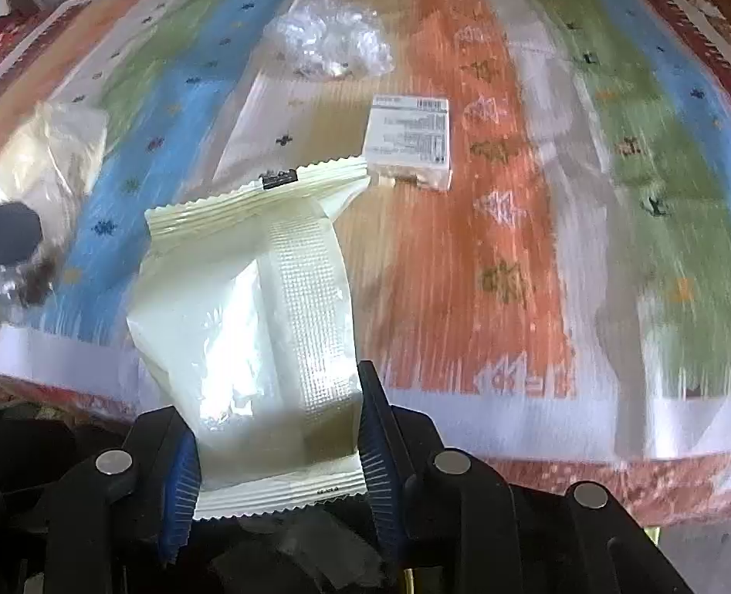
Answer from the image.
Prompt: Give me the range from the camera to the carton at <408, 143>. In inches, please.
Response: 14.6

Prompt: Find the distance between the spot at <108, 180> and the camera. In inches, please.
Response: 16.5

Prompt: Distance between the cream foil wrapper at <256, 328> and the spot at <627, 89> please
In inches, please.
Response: 20.4

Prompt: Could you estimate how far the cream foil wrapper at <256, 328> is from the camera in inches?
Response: 3.9

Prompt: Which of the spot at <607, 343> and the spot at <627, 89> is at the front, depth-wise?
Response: spot at <607, 343>

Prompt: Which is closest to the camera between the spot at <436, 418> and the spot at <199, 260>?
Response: spot at <199, 260>

